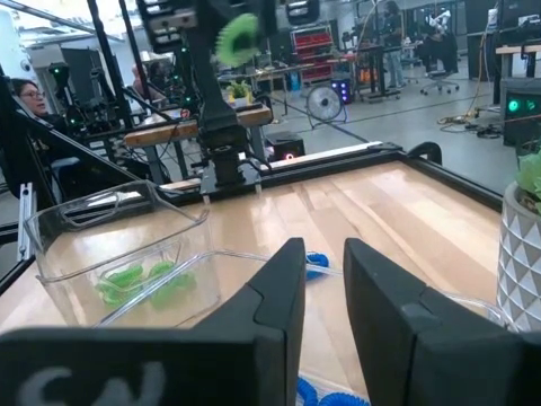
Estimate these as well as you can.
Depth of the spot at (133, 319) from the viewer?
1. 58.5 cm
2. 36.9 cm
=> 2
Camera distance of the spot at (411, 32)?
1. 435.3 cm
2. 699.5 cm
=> 1
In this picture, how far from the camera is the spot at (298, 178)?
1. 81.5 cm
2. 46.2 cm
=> 1
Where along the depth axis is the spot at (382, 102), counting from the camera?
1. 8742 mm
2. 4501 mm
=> 2
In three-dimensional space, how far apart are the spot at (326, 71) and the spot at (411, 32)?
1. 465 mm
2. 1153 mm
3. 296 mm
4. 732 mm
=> 2
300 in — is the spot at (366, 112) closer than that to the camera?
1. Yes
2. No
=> 1
